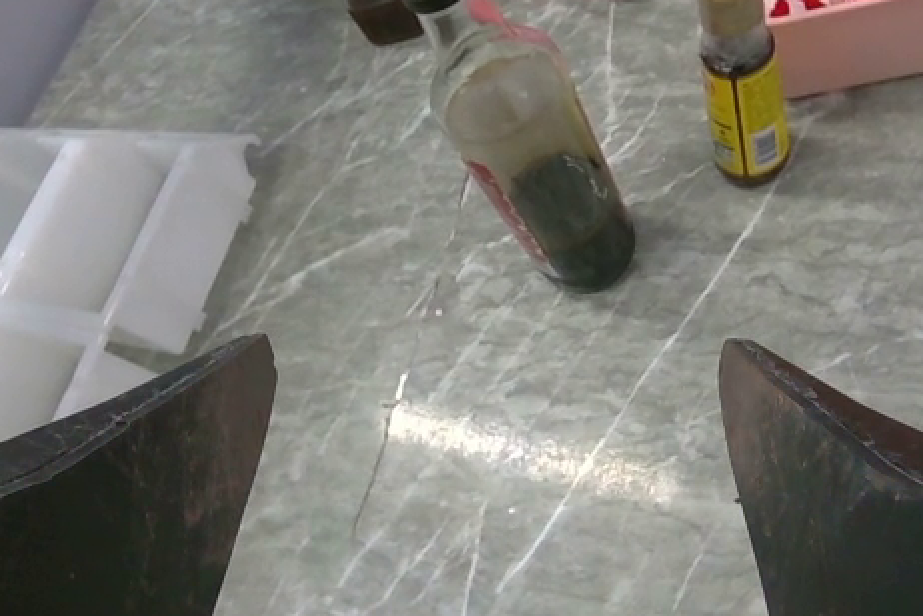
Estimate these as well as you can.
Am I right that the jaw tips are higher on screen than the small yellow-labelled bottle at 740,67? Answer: No.
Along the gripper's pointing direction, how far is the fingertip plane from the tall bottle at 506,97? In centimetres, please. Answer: Close to 18.6 centimetres.
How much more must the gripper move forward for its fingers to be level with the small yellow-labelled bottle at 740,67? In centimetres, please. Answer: I'd say 24.3 centimetres.
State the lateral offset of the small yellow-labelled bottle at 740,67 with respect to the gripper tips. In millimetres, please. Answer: Should be 113 millimetres to the right.
